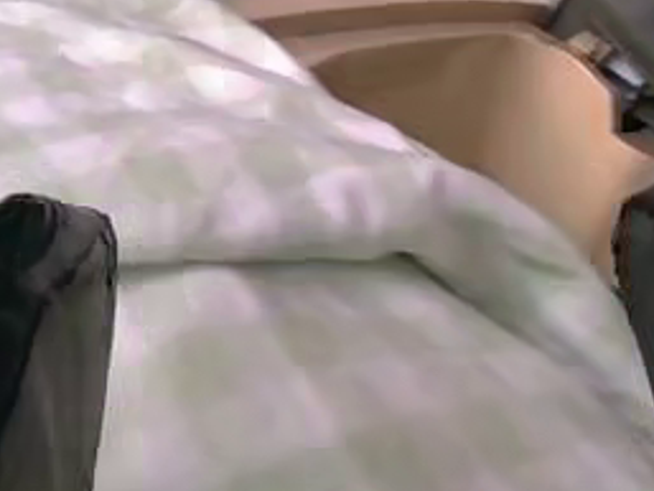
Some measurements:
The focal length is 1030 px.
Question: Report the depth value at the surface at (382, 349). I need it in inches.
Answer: 7.8 in

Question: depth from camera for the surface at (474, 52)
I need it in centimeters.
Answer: 41.7 cm

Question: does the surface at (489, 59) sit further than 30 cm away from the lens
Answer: yep

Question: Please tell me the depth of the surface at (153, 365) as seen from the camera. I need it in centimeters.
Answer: 17.9 cm

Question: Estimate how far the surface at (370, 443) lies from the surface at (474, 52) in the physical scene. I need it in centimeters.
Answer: 27.1 cm

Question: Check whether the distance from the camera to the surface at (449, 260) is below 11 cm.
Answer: nope

